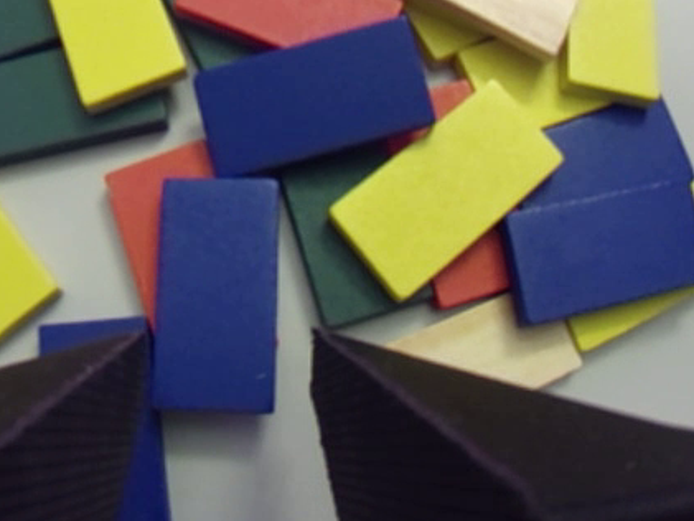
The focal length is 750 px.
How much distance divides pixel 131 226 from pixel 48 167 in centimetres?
2.3

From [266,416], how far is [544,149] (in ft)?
0.237

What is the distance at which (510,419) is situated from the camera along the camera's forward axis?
0.075 m

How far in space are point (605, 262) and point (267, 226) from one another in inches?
2.52

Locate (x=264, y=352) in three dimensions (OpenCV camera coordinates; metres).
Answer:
(-0.014, 0.016, 0.129)

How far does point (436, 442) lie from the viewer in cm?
7.4

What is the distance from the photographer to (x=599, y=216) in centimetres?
13.9

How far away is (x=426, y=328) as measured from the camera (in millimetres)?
139

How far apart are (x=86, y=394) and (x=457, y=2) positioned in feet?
0.325

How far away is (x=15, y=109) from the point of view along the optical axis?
13.8 centimetres

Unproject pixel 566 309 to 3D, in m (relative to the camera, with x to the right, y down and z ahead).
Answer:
(0.041, 0.010, 0.135)

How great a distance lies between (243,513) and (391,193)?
6.5 centimetres

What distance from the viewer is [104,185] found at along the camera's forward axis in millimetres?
143

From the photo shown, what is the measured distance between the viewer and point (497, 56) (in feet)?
0.483

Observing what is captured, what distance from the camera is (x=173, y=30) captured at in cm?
14.5

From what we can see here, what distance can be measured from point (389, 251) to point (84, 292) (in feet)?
0.191

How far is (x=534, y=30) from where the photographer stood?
0.456 feet

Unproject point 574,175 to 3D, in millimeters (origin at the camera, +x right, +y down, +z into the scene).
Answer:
(45, -15, 143)
